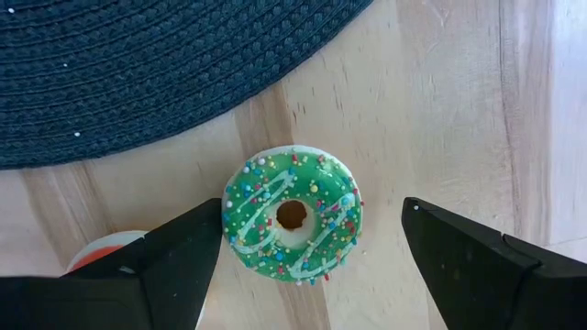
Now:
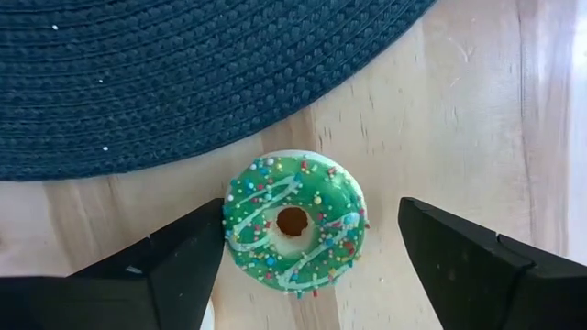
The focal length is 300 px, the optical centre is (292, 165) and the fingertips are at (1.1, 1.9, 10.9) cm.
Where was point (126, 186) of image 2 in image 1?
[102, 171]
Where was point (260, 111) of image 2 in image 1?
[231, 88]
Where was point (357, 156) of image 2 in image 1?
[333, 130]
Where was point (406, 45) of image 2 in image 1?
[378, 10]
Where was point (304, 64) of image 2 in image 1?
[272, 37]
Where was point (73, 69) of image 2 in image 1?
[36, 54]
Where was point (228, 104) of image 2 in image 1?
[197, 82]
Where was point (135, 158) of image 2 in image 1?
[108, 142]
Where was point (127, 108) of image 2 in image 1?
[95, 92]
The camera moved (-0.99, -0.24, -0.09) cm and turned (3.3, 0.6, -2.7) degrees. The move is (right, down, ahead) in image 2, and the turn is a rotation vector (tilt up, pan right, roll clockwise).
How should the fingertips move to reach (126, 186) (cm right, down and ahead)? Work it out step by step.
Match in image 1: (102, 171)
Lens distortion: small
With the camera's turn undone = (102, 171) rotated by (-3.3, -0.6, 2.7) degrees = (97, 179)
Shift in x = 97 - 126 = -29 px
Pixels from centre = 97 - 292 = -195 px
Depth = (focal length * move right - pixels from centre * move ahead) / shift = (300 * (-0.99) - (-195) * (-0.09)) / (-29) = (-297 - 17.55) / (-29) = -314.55 / (-29) = 10.8 cm
Right of the camera = (x - centre x) * depth / focal length = (126 - 292) * 10.8 / 300 = -6.0 cm
Down from the camera = (y - centre y) * depth / focal length = (186 - 165) * 10.8 / 300 = 0.8 cm
From the fingertips = (right, down, depth) - fingertips = (-6.0, 0.8, 10.8) - (1.1, 1.9, 10.9) = (-7.1, -1.1, -0.1) cm
If I closed now, would that point be between the fingertips? no
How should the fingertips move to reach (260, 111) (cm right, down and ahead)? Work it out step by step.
Match in image 1: (231, 88)
Lens distortion: small
With the camera's turn undone = (231, 88) rotated by (-3.3, -0.6, 2.7) degrees = (232, 103)
Shift in x = 232 - 260 = -28 px
Pixels from centre = 232 - 292 = -60 px
Depth = (focal length * move right - pixels from centre * move ahead) / shift = (300 * (-0.99) - (-60) * (-0.09)) / (-28) = (-297 - 5.4) / (-28) = -302.4 / (-28) = 10.8 cm
Right of the camera = (x - centre x) * depth / focal length = (260 - 292) * 10.8 / 300 = -1.2 cm
Down from the camera = (y - centre y) * depth / focal length = (111 - 165) * 10.8 / 300 = -1.9 cm
From the fingertips = (right, down, depth) - fingertips = (-1.2, -1.9, 10.8) - (1.1, 1.9, 10.9) = (-2.3, -3.8, -0.1) cm
If I closed now, would that point be between the fingertips? no
